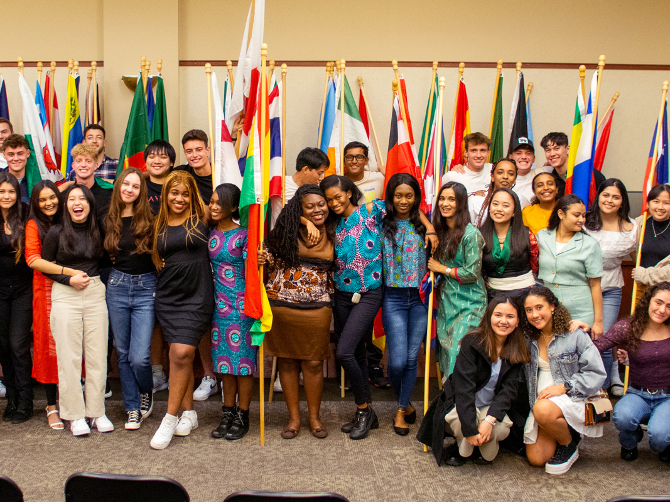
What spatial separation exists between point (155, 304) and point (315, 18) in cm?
318

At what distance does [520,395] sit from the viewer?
3537 mm

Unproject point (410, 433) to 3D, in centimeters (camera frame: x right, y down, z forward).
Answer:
(40, 97, 397)

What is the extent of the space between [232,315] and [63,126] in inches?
115

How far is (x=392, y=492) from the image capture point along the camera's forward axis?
128 inches

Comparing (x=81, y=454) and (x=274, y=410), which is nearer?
(x=81, y=454)

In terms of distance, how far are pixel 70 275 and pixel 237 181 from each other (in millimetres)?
1017

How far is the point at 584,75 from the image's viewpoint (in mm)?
5200

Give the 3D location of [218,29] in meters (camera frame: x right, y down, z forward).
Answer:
(-0.94, -1.79, 5.96)

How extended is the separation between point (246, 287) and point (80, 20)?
3.44m

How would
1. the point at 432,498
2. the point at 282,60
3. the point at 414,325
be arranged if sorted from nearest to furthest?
the point at 432,498 < the point at 414,325 < the point at 282,60

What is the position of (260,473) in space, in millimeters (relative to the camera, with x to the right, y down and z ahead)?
(-347, 1027, 3415)

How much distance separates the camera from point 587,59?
617 cm

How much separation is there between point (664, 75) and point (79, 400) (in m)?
5.19

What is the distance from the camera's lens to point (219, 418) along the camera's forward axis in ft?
13.7

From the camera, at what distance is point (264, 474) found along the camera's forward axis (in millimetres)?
3410

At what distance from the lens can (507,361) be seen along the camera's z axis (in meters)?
3.48

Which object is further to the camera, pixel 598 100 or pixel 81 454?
pixel 598 100

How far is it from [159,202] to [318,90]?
243 cm

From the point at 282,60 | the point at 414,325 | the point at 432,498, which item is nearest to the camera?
the point at 432,498

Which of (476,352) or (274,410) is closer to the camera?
(476,352)

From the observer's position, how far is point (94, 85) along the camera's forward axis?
5677 mm

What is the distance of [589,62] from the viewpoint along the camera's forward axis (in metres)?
6.17
